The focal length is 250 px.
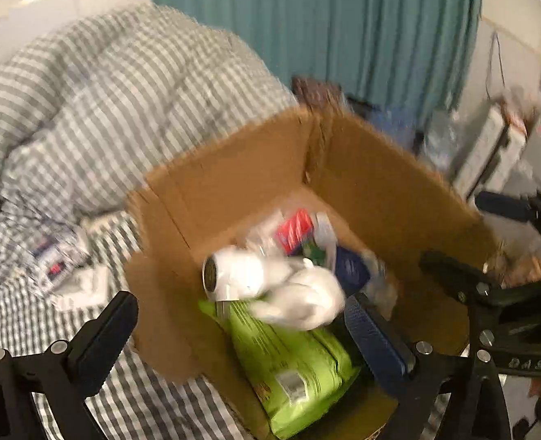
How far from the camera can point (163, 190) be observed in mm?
240

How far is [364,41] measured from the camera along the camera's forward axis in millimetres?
1606

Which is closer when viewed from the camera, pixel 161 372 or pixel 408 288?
pixel 161 372

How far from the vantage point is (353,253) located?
0.255 m

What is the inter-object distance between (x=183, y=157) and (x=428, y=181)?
0.252m

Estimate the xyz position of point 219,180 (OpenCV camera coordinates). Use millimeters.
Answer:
(-58, -45, 283)

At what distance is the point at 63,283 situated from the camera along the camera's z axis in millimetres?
267

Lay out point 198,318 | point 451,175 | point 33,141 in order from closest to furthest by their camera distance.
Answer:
point 198,318 < point 33,141 < point 451,175

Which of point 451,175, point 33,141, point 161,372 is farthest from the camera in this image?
point 451,175

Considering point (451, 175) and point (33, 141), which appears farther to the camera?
point (451, 175)

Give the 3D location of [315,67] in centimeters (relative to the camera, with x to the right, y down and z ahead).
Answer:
(38.7, -118.8, 169.6)

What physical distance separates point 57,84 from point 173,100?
0.200 m

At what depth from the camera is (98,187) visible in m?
0.304

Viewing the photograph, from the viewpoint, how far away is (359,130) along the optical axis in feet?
0.892

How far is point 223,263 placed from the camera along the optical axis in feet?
0.643

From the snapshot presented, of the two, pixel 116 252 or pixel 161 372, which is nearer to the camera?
pixel 161 372

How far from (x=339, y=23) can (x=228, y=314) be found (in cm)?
207.6

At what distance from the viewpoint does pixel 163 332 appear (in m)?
0.141

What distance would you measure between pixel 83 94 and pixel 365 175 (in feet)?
1.371

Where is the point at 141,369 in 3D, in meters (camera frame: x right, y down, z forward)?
(-0.149, 0.181, 0.234)

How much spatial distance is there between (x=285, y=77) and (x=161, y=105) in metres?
1.603

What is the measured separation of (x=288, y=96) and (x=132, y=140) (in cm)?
32.6

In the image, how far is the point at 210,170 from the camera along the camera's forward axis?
26.4 cm
